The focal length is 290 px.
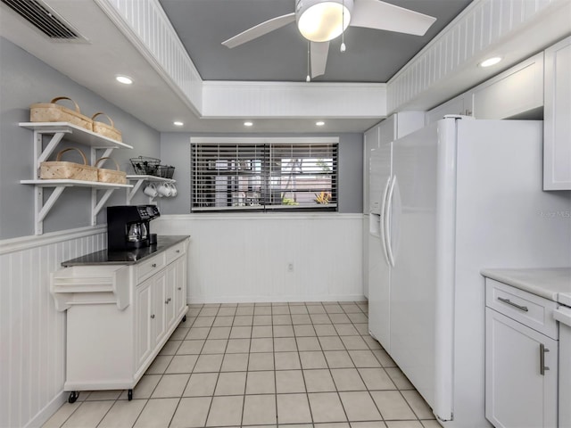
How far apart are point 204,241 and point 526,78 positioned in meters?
3.40

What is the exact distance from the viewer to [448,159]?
1.61m

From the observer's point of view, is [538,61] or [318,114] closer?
[538,61]

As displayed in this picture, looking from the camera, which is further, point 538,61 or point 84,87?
point 84,87

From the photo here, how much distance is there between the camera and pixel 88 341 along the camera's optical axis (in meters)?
1.91

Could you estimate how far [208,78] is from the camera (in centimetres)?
289

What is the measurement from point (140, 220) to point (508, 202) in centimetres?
263

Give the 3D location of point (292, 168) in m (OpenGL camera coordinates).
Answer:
(0.09, 0.60, -3.80)

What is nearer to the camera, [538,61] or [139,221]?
[538,61]

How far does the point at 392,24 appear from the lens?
1.50 m

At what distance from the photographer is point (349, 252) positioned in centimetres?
381

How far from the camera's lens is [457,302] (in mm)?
1650

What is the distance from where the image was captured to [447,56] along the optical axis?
2.05 meters

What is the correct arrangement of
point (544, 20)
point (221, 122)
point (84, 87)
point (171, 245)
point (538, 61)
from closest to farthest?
1. point (544, 20)
2. point (538, 61)
3. point (84, 87)
4. point (171, 245)
5. point (221, 122)

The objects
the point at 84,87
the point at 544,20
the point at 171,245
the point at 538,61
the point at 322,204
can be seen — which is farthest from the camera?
the point at 322,204

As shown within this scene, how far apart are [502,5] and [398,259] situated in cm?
161

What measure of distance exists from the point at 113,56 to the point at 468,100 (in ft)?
8.22

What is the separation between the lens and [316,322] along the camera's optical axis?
314 centimetres

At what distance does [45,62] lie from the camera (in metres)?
1.78

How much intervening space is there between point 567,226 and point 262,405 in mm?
2166

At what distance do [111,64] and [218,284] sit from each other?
269 centimetres

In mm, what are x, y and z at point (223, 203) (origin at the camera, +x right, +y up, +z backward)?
(-817, 135, -3785)

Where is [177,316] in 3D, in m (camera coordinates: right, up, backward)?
(-1.07, -1.01, -2.83)
